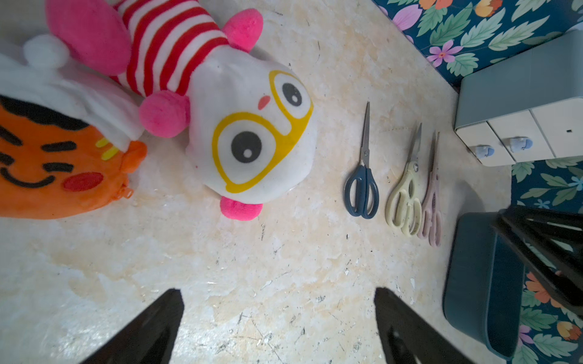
**How would you describe where the plush toy at column 71, row 129 is, relative to the fingers, on all three gripper axes?
A) 121 mm right / 61 mm down / 55 mm forward
B) 121 mm left / 61 mm up / 55 mm forward
C) 121 mm right / 61 mm up / 55 mm forward
D) 121 mm left / 61 mm down / 55 mm forward**
B) 121 mm left / 61 mm up / 55 mm forward

